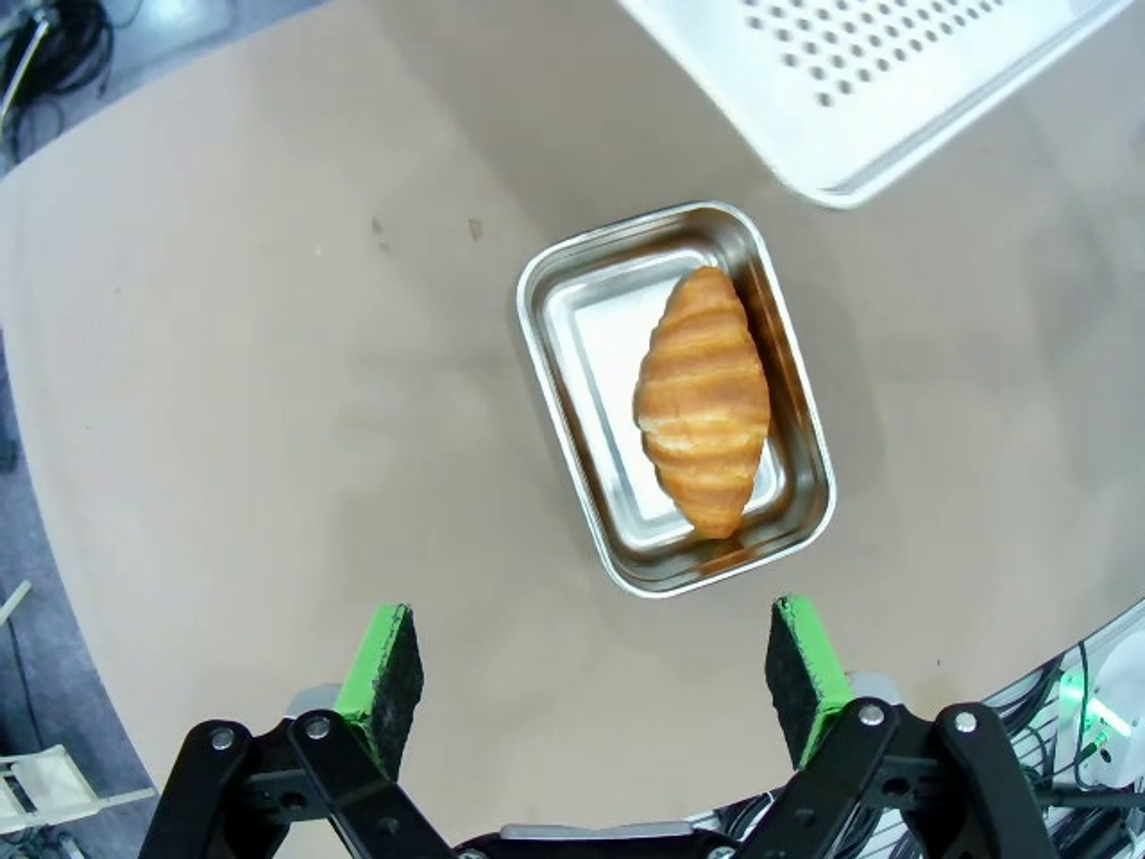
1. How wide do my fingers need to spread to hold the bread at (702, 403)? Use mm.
69 mm
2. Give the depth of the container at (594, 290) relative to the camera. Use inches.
14.0 in
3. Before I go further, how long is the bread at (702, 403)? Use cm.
12.9 cm
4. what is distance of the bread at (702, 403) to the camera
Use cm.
32.2 cm
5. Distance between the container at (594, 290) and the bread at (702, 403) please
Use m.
0.090 m
